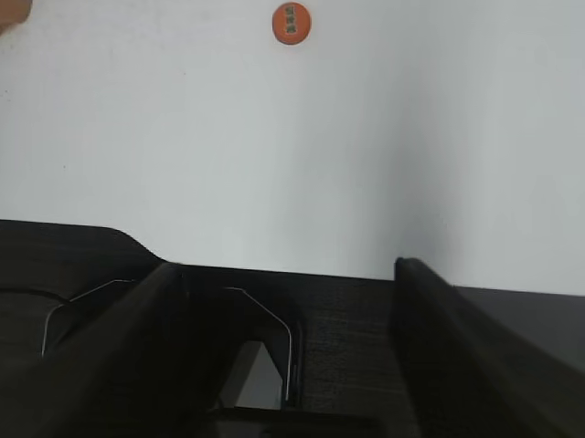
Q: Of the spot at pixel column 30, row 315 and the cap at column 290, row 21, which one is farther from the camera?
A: The spot at pixel column 30, row 315, it's more distant.
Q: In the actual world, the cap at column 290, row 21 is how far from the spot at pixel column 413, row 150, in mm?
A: I'd say 134mm.
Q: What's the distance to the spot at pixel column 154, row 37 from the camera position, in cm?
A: 35.5cm or so.
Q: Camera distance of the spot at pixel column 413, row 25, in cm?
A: It's about 34.3cm away.
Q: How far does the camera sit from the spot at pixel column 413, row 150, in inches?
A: Approximately 13.4in.
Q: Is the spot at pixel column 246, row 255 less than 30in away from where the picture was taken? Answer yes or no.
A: yes
